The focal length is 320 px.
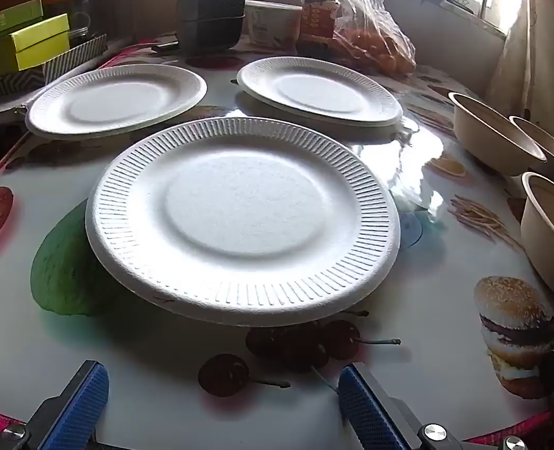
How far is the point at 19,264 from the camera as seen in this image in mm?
131

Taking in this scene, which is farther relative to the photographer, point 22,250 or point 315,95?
point 315,95

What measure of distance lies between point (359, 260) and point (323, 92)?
24.8 cm

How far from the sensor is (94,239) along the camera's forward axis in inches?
5.23

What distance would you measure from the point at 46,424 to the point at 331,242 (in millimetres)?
149

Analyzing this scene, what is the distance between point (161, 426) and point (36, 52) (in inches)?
22.22

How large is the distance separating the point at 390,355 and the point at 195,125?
0.197 m

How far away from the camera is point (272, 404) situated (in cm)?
10.4

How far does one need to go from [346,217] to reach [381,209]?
0.072 ft

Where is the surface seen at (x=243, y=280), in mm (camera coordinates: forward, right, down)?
(139, -15, 24)

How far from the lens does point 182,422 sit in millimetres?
95

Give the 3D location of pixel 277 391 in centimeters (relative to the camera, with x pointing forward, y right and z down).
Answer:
(10.9, 0.2, 6.1)

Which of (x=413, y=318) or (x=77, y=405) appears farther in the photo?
(x=413, y=318)

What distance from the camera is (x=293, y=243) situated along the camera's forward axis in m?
0.165

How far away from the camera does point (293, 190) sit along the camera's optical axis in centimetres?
19.8

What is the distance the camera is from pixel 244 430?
9.6 cm

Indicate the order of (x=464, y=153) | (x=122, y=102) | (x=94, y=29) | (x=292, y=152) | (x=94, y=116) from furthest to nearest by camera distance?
(x=94, y=29)
(x=464, y=153)
(x=122, y=102)
(x=94, y=116)
(x=292, y=152)

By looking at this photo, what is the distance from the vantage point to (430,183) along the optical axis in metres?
0.240

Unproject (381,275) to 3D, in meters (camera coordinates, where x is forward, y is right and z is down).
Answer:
(0.144, 0.049, 0.022)

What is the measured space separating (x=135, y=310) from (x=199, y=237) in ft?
0.164

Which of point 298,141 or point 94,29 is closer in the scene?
point 298,141

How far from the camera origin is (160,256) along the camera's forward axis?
14.1 centimetres

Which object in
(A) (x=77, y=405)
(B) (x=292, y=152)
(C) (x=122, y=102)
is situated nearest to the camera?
(A) (x=77, y=405)
